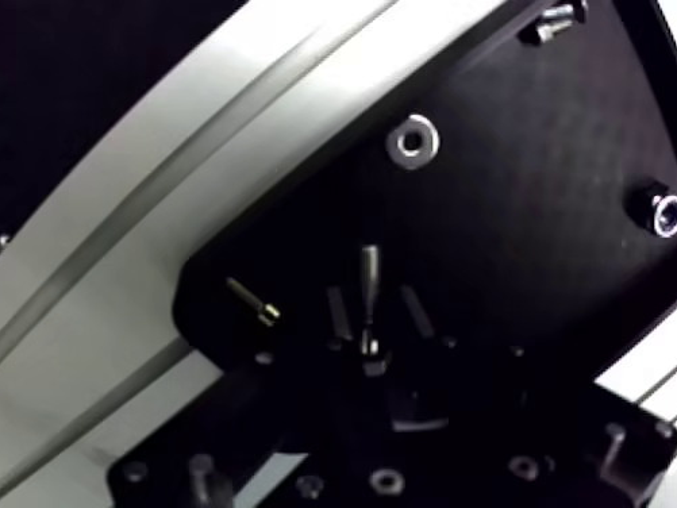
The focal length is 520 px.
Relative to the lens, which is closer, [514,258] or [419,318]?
[419,318]

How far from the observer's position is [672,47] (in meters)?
0.147

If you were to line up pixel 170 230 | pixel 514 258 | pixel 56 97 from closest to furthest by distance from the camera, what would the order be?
pixel 56 97, pixel 170 230, pixel 514 258

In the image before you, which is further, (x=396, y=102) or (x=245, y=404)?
(x=396, y=102)

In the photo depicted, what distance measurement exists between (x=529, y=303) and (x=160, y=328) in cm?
14.4

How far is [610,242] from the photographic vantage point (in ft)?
0.637

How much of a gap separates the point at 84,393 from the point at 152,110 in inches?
4.73

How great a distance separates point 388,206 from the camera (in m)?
0.172

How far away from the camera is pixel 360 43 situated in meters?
0.151

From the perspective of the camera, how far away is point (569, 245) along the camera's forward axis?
191mm

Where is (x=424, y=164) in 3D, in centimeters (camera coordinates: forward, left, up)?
(16.8, -2.9, 2.9)

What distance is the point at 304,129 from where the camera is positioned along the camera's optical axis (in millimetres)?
160

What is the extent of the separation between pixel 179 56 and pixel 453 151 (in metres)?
0.093

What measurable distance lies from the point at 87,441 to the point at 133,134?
14.1cm

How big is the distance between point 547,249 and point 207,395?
13.9cm

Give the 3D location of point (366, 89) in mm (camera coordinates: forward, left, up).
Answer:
(158, -10, 51)

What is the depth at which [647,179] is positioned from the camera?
0.184 meters

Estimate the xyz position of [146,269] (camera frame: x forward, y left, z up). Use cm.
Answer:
(17.2, 6.6, -0.5)

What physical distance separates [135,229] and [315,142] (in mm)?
67

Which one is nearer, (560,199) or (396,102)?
(396,102)

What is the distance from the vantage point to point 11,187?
15.1 centimetres

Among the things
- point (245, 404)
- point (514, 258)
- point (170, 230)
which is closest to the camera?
point (245, 404)

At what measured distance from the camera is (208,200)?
165 millimetres
